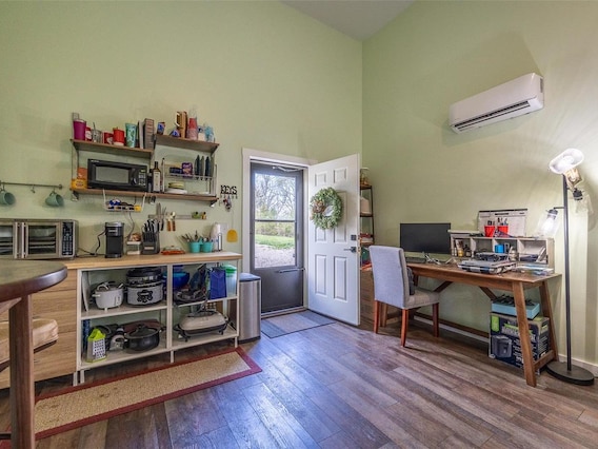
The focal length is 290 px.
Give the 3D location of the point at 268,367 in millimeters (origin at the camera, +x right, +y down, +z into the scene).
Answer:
(-242, 1173, 2401)

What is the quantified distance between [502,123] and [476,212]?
880 millimetres

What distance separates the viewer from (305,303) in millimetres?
3994

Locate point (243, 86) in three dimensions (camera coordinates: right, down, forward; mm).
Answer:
(-642, -1617, 3445)

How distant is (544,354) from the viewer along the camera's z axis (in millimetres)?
2280

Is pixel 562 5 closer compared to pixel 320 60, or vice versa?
pixel 562 5

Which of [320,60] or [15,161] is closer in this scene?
[15,161]

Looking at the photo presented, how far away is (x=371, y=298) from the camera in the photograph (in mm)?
3404

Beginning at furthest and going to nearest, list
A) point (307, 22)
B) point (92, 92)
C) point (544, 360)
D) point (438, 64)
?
point (307, 22) > point (438, 64) > point (92, 92) > point (544, 360)

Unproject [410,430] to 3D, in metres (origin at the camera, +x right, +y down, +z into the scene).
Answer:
(0.64, 1.18, 1.64)

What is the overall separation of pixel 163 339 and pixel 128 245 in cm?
91

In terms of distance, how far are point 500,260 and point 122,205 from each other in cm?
343

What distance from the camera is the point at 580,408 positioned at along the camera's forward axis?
1.79 metres

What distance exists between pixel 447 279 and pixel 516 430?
1.21 m

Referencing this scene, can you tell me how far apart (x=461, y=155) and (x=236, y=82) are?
105 inches

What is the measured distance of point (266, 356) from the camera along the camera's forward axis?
2.60 metres

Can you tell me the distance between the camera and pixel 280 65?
146 inches

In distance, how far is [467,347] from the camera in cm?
274

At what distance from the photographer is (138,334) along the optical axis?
2454 mm

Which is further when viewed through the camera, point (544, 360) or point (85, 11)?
point (85, 11)

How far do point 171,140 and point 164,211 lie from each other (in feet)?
2.27

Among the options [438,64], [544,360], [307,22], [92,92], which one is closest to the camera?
[544,360]

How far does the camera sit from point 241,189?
3389mm
